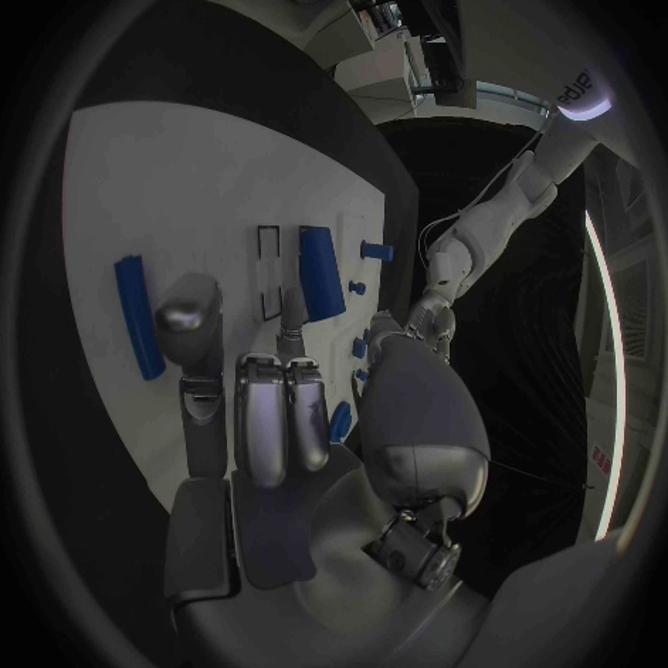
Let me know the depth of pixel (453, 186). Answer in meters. About 0.911 m
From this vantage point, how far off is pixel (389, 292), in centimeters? About 42.3 cm
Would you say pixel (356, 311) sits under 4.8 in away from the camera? Nope
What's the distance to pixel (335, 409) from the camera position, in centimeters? About 30.0 cm
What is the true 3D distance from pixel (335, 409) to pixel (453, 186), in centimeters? About 126.1 cm
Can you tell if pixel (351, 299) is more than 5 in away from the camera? Yep
